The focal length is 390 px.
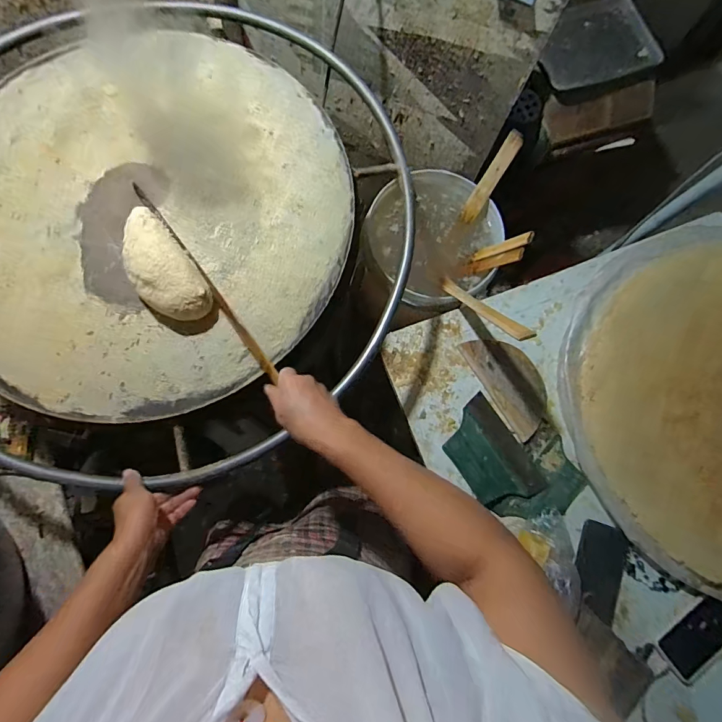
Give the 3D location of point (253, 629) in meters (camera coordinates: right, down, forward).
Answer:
(-0.071, 0.176, 0.254)

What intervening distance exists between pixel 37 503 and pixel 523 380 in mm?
920

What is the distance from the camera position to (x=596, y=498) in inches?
28.07

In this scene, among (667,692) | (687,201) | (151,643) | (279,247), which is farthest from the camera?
(687,201)

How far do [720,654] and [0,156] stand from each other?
57.01 inches

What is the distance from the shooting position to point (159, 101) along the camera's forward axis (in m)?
0.62

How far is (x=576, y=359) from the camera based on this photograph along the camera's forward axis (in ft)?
2.50

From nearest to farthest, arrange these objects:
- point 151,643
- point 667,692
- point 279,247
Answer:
point 151,643, point 279,247, point 667,692

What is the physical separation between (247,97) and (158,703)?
74.3cm

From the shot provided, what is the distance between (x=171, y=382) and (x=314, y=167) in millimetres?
387

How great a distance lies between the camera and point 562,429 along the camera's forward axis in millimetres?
755

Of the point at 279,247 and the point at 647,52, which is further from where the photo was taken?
the point at 647,52

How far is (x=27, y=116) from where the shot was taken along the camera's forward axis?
60.3 cm

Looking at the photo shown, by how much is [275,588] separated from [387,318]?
401 mm

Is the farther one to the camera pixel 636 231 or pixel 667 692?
pixel 636 231

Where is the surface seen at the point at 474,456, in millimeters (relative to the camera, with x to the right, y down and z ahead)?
(206, 174, 723)

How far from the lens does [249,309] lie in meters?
0.56

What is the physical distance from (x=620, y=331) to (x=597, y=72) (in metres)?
0.77

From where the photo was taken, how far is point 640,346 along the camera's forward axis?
0.76 m

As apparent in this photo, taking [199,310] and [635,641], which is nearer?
[199,310]

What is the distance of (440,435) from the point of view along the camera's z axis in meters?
0.74

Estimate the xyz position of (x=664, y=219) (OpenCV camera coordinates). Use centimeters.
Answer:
(76.7, -35.9, 102.8)

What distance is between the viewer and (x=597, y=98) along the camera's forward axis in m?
1.13
